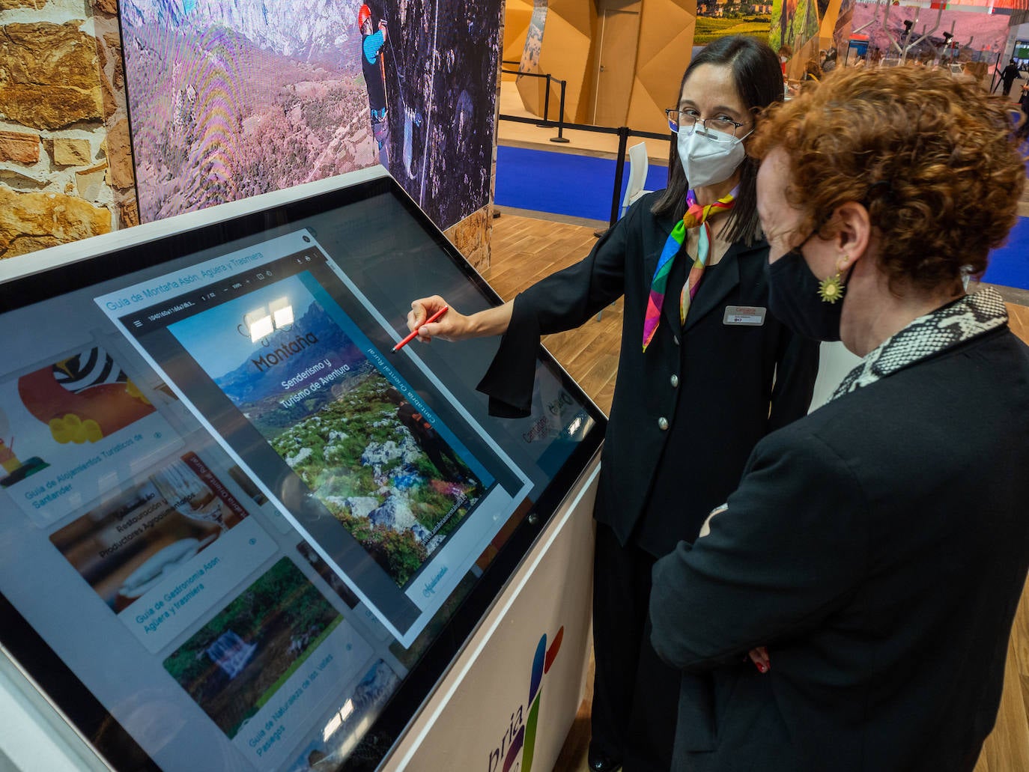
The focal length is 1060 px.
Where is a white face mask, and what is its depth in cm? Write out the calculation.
Location: (709, 156)
Endpoints: (679, 159), (745, 154)
Apparent size = √((745 − 679)² + (159 − 154)²) = 66 px
True size ≈ 10.5 cm
Distance = focal length × true size / apparent size = 1060 × 10.5 / 66 = 168.6 cm
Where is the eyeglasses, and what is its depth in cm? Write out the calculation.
Location: (707, 123)
Endpoints: (665, 113), (745, 125)
Apparent size = √((745 − 665)² + (125 − 113)²) = 81 px
True size ≈ 13.0 cm
Distance = focal length × true size / apparent size = 1060 × 13.0 / 81 = 170.1 cm
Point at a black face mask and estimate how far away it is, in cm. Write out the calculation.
Location: (800, 297)
Endpoints: (778, 260), (827, 340)
Apparent size = √((827 − 778)² + (340 − 260)²) = 94 px
True size ≈ 11.4 cm
Distance = focal length × true size / apparent size = 1060 × 11.4 / 94 = 128.6 cm
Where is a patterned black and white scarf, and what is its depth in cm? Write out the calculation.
Location: (929, 337)
Endpoints: (830, 398), (1000, 299)
Apparent size = √((1000 − 830)² + (398 − 299)²) = 197 px
True size ≈ 21.1 cm
Distance = focal length × true size / apparent size = 1060 × 21.1 / 197 = 113.5 cm
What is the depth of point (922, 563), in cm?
108.8
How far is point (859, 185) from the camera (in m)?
1.126
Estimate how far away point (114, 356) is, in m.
1.175
